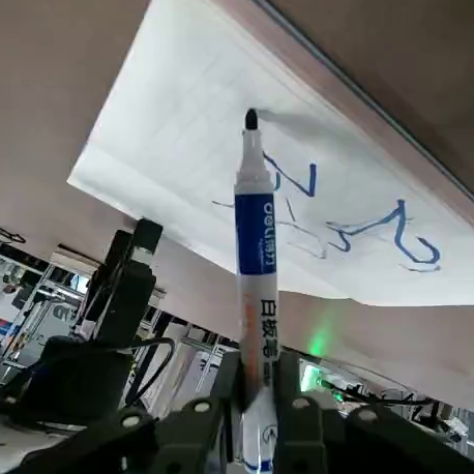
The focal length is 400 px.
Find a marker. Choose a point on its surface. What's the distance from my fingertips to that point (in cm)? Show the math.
Where the fingertips would meet: at (263, 367), depth ≈ 15.6 cm
Marker: at (254, 188), depth ≈ 13.3 cm
Ahead = object depth - fingertip depth = 13.3 - 15.6 = -2.3 cm
Right of the fingertips ≈ -0.2 cm
Down from the fingertips ≈ -6.7 cm
Distance = sqrt(ahead^2 + right^2 + down^2) = sqrt((-2.3)^2 + (-0.2)^2 + (-6.7)^2) = 7.1 cm
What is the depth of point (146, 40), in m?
0.127
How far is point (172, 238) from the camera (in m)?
0.367
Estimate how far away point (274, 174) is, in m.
0.173
